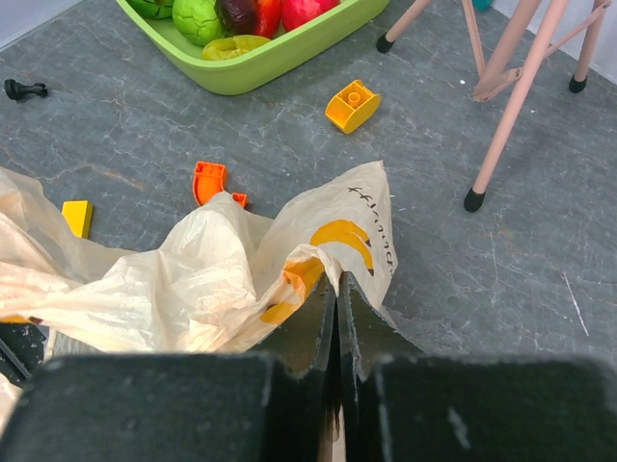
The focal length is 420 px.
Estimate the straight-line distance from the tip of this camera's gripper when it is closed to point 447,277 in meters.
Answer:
0.318

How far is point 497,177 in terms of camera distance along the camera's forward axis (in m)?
0.479

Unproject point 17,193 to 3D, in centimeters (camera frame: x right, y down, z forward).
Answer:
(-13.1, -1.7, 19.7)

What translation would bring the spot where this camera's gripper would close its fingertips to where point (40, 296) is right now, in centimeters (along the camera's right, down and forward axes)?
(-12.1, 0.9, 3.0)

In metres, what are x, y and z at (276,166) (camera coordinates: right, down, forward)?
(-0.036, -0.076, 0.490)

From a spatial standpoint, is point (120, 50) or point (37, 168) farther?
point (120, 50)

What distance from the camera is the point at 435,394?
1.21 inches

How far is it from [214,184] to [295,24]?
0.746 ft

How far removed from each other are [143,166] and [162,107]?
8.4 cm

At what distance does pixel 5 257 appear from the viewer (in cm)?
18.3

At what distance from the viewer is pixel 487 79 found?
467 mm

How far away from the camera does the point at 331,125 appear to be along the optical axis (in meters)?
0.511

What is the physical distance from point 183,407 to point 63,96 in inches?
23.91

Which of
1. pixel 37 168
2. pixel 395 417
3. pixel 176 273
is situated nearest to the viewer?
pixel 395 417

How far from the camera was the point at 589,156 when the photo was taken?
0.489 m

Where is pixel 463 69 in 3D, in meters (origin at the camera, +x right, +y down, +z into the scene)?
(0.209, -0.217, 0.544)

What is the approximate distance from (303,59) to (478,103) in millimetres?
232

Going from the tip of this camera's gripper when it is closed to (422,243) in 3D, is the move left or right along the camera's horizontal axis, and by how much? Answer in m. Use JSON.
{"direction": "right", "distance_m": 0.115}

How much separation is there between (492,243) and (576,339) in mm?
128

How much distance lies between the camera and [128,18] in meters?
0.584

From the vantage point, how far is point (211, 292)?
189mm

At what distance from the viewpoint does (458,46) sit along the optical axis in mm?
559

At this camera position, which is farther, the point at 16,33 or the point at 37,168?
the point at 16,33

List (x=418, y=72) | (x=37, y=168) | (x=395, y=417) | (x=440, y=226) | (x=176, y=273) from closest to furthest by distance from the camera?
(x=395, y=417) < (x=176, y=273) < (x=440, y=226) < (x=37, y=168) < (x=418, y=72)

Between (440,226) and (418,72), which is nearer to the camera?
(440,226)

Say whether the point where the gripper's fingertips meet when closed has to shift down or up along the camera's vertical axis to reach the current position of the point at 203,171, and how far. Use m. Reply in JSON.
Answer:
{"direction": "up", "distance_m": 0.083}

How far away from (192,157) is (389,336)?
451mm
